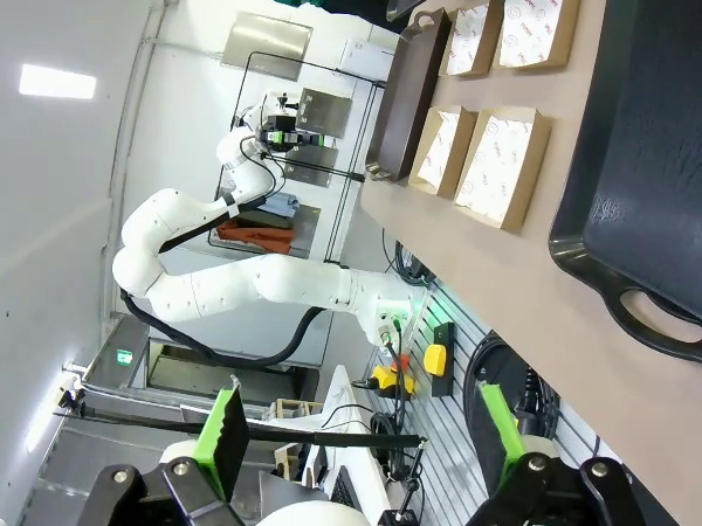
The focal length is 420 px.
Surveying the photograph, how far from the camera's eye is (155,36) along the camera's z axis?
139.17 inches

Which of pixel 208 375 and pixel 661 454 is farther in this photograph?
pixel 208 375

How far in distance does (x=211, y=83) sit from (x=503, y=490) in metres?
4.428

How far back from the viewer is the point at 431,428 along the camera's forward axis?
2.682 ft

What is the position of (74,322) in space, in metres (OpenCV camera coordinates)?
(-2.541, 0.519, 3.301)

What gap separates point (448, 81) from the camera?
2.349 ft

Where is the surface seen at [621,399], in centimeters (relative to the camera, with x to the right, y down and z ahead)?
(21.2, 10.5, 27.3)

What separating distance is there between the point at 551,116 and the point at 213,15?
424.1 centimetres

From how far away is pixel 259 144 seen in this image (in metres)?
0.993

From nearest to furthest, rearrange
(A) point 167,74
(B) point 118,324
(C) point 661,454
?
(C) point 661,454, (A) point 167,74, (B) point 118,324

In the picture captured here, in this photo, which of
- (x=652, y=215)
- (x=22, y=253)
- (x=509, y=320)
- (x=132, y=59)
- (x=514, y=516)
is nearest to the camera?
(x=514, y=516)

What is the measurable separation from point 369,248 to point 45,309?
2.837 metres

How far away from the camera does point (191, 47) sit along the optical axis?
3.680m

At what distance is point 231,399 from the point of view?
0.396ft

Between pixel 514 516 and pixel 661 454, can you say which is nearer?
pixel 514 516

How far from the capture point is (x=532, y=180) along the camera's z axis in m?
0.442

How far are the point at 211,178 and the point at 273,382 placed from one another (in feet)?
7.702

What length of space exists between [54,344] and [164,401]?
1.280 metres

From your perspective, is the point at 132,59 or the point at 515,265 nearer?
the point at 515,265

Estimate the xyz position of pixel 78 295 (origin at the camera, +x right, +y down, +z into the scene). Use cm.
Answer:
(-249.2, 27.3, 333.5)

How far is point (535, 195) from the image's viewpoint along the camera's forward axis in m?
0.439

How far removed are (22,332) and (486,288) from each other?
3133mm

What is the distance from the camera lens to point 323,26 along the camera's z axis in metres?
3.776
